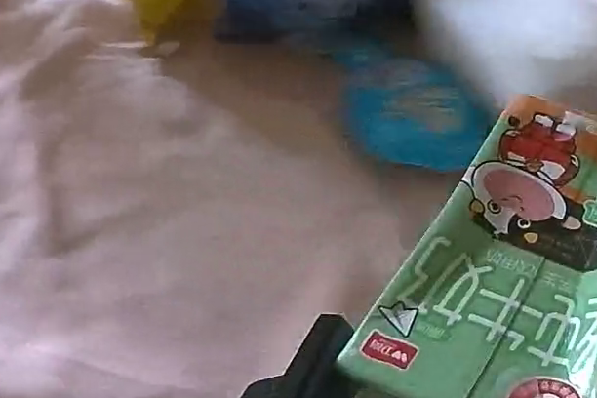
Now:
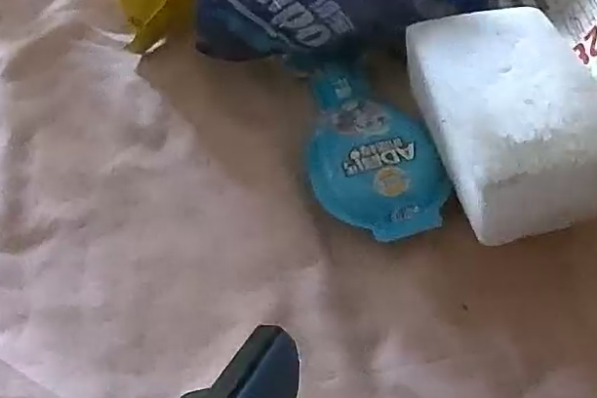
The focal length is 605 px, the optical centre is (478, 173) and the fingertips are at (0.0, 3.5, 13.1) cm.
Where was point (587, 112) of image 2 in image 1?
out of view
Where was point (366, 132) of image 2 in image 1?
[401, 83]
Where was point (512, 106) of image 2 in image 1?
[540, 32]
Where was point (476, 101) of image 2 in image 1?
[506, 32]
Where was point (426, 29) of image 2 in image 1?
out of view
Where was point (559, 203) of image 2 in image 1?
out of view
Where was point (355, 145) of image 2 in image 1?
[394, 96]
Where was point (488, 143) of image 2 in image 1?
[533, 64]
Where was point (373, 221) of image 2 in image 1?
[429, 158]
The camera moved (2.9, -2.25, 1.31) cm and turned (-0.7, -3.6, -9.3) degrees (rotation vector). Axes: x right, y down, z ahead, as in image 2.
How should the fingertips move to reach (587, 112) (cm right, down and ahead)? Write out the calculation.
In image 1: out of view, so can't triangulate
Depth: about 16.3 cm
Right of the camera = (x - centre x) * depth / focal length = (587 - 478) * 16.3 / 605 = 2.9 cm
Down from the camera = (y - centre y) * depth / focal length = (112 - 173) * 16.3 / 605 = -1.6 cm
From the fingertips = (right, down, depth) - fingertips = (2.9, -1.6, 16.3) - (0.0, 3.5, 13.1) = (2.9, -5.1, 3.2) cm
Between the fingers? no
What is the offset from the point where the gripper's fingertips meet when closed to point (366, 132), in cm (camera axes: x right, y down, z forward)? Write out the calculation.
In image 1: (401, 83)
Lens distortion: small
With the camera's turn undone = (401, 83) rotated by (0.7, 3.6, 9.3) degrees = (455, 68)
Parallax in x = 455 - 366 = 89 px
Pixels from centre = 455 - 478 = -23 px
Depth = (focal length * move right - pixels from centre * move ahead) / parallax = (605 * 2.9 - (-23) * 1.31) / 89 = (1754.5 - (-30.13)) / 89 = 1784.63 / 89 = 20.1 cm
Right of the camera = (x - centre x) * depth / focal length = (366 - 478) * 20.1 / 605 = -3.7 cm
Down from the camera = (y - centre y) * depth / focal length = (132 - 173) * 20.1 / 605 = -1.4 cm
From the fingertips = (right, down, depth) - fingertips = (-3.7, -1.4, 20.1) - (0.0, 3.5, 13.1) = (-3.7, -4.9, 7.0) cm
Between the fingers? no
